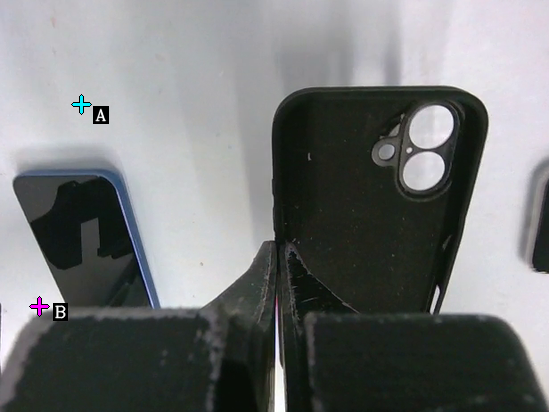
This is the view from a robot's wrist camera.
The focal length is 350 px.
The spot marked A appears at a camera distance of 210 millimetres.
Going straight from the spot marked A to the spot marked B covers 180 millimetres.
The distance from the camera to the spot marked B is 287 millimetres.
